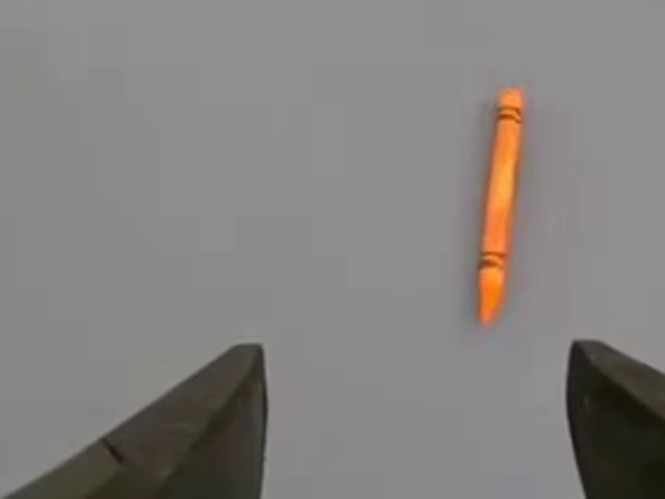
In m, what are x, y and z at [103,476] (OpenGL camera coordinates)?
(-0.020, -0.020, -0.068)

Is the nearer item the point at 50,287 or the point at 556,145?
the point at 50,287

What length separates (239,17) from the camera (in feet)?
0.981

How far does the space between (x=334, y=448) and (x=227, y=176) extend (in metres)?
0.102

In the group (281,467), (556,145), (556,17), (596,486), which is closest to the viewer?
(596,486)

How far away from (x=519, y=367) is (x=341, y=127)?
108 mm

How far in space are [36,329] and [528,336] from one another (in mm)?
163

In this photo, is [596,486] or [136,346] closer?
[596,486]

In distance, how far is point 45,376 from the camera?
0.783ft

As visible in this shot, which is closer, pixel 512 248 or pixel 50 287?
pixel 50 287

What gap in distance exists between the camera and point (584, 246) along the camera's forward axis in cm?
27.7

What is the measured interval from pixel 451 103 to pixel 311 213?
0.073 meters

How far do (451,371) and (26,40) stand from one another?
0.196m

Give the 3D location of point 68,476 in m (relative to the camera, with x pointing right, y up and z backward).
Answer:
(-0.024, -0.020, -0.069)

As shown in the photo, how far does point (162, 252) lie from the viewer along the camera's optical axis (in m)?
0.259

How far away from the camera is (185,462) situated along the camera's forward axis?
7.1 centimetres

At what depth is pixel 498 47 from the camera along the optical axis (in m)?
0.308

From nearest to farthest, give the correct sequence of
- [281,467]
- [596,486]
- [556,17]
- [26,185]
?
[596,486] → [281,467] → [26,185] → [556,17]

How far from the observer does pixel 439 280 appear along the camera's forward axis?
0.871 ft

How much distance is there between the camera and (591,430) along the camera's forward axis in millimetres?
97

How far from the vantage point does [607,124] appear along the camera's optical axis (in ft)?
0.979

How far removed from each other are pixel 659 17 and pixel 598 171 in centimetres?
8.6

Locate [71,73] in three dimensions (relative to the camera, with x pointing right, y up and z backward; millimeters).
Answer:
(-96, 65, -281)
